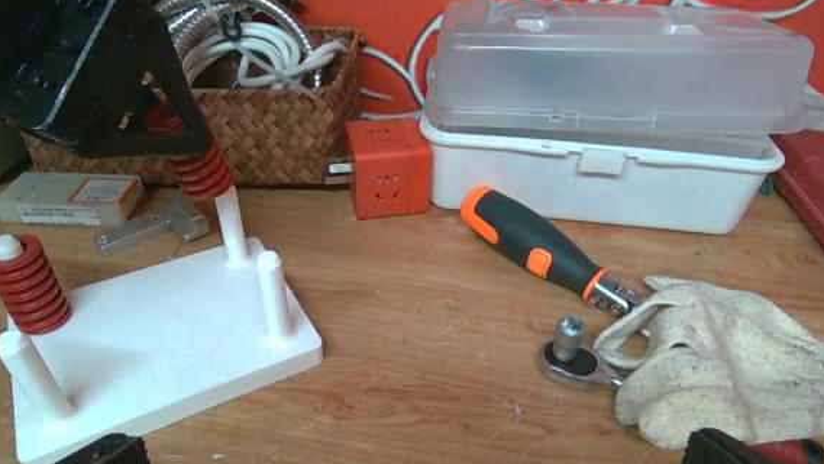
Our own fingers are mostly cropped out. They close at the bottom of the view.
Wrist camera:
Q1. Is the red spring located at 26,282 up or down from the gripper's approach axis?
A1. down

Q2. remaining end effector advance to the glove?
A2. about 0.180 m

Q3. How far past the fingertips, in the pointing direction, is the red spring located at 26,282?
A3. about 0.195 m

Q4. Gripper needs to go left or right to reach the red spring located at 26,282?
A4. left

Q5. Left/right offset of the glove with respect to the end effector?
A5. right: 0.171 m

